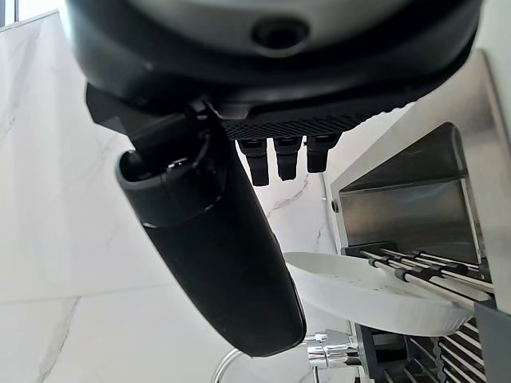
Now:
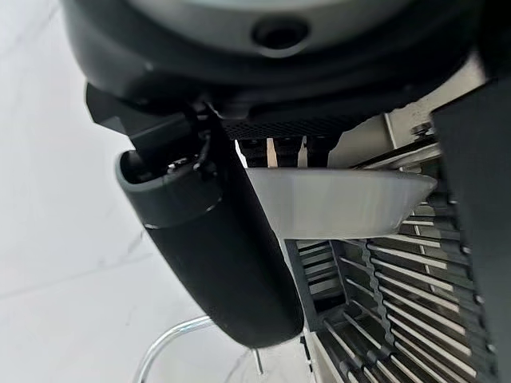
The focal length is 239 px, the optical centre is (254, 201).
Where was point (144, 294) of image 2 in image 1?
hidden
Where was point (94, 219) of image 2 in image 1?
hidden
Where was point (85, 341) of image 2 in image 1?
[173, 339]
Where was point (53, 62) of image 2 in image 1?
hidden
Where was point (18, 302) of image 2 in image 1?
[130, 298]
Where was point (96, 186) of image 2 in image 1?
hidden
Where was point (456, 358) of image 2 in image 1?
out of view
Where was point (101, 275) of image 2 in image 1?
hidden
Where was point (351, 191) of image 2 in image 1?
[434, 318]
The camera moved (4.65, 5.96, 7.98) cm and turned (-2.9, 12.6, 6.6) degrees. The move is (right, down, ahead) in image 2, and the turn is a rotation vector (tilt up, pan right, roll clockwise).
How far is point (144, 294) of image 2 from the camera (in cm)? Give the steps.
Match in image 1: hidden, so can't triangulate
Depth by eye ≈ 47.6 cm
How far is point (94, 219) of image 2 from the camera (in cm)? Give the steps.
Match in image 1: hidden, so can't triangulate
Depth by eye ≈ 47.1 cm
